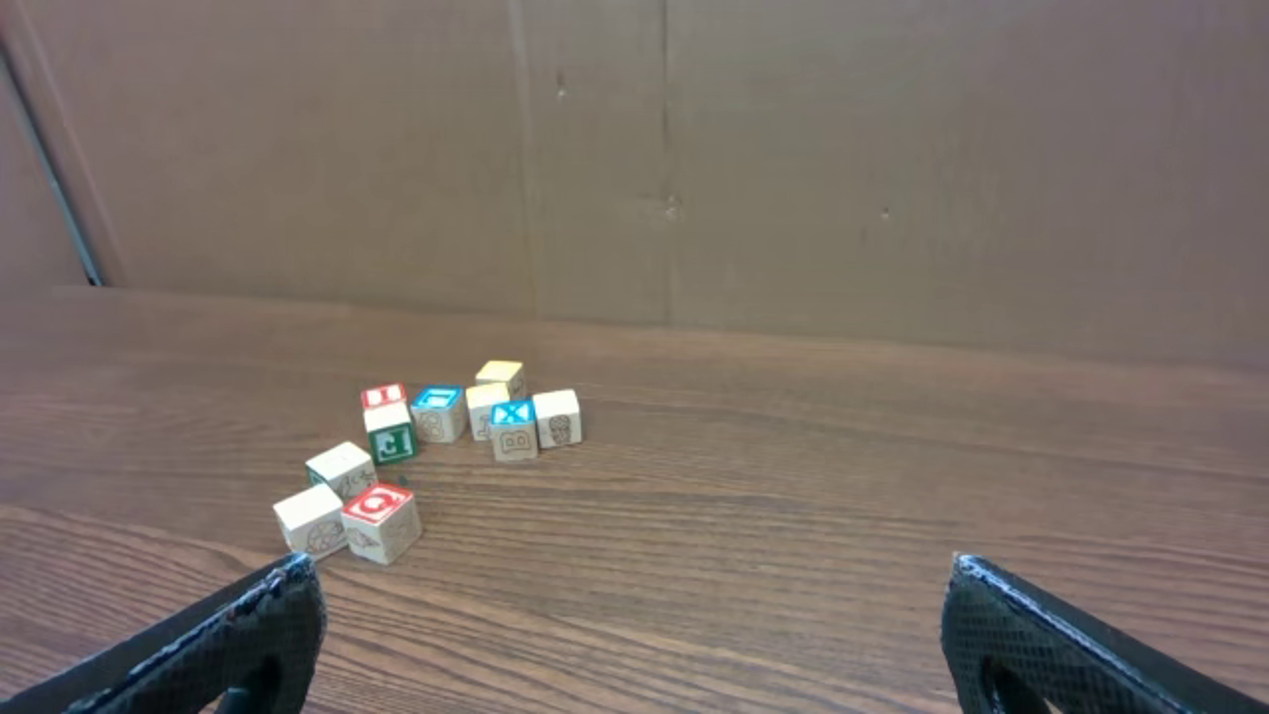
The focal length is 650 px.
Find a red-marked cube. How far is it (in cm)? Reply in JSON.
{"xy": [377, 520], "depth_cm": 35.5}
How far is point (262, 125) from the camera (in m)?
0.71
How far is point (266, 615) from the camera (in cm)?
8.1
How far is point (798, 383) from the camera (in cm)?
53.2
